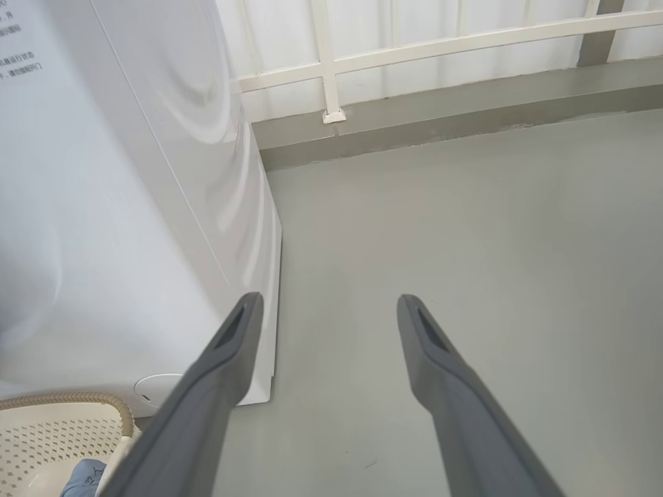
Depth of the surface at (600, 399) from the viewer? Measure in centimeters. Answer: ~41.6 cm.
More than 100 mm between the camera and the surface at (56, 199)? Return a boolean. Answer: True
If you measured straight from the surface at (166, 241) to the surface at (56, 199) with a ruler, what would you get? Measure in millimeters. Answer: ~81 mm.
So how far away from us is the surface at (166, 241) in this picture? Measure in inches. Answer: ~10.6 in.
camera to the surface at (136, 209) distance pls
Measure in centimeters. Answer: ~24.7 cm.
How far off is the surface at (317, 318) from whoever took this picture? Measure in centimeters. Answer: ~57.8 cm.
